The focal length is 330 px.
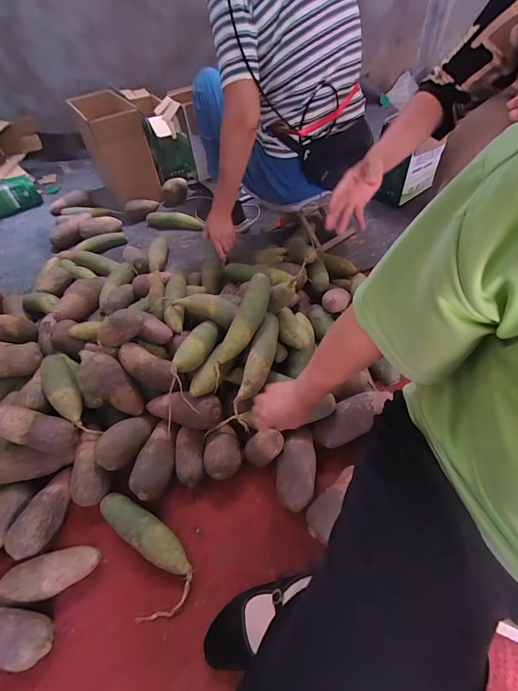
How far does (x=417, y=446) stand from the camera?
0.350 meters

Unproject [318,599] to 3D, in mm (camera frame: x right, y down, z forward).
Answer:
(52, 223, 284)

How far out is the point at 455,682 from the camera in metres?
0.228

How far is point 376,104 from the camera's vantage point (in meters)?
2.163

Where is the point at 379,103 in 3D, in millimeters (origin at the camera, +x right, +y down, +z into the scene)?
(811, -1628, 2196)

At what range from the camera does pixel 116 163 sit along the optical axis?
134.3 cm

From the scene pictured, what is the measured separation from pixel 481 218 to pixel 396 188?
135.3 centimetres

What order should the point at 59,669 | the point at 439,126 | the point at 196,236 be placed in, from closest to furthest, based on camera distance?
the point at 59,669 < the point at 439,126 < the point at 196,236

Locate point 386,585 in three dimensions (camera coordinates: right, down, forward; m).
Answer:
(0.113, 0.213, 0.286)

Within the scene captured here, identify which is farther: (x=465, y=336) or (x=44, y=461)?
(x=44, y=461)

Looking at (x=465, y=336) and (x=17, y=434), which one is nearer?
(x=465, y=336)

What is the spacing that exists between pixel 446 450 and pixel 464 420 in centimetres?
5.0

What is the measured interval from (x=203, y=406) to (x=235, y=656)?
1.285ft

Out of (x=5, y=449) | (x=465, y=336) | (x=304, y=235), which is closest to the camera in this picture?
(x=465, y=336)

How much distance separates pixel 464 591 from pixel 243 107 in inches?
37.95

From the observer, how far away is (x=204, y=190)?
4.875 feet

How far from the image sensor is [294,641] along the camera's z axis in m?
0.258

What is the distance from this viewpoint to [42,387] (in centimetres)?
69.8

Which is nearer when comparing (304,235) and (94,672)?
(94,672)

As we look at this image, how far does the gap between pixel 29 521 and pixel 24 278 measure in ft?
3.064

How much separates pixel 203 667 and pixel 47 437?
18.61 inches

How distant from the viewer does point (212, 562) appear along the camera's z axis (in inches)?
23.37

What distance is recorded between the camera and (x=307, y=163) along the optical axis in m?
0.891
